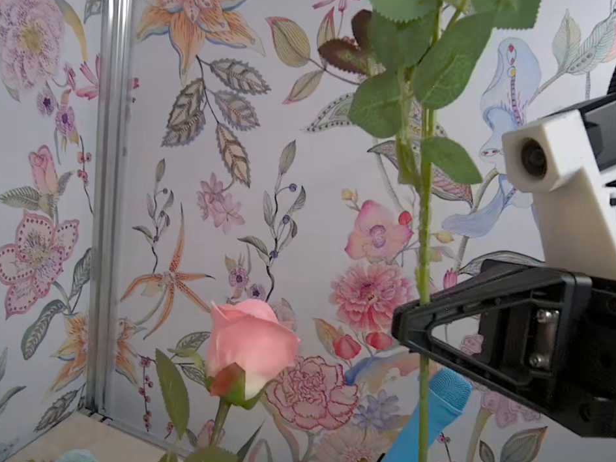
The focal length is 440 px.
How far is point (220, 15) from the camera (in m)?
0.67
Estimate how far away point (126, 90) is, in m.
0.74
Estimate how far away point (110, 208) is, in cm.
78.8
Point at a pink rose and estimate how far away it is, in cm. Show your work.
Pixel: (251, 343)
Edge pixels: (211, 309), (273, 377)
Apparent span = sqrt((273 - 211)^2 + (377 - 309)^2) = 92 px
Physical span ≈ 5.2 cm
Depth = focal length * physical span / apparent span = 440 * 5.2 / 92 = 24.9 cm
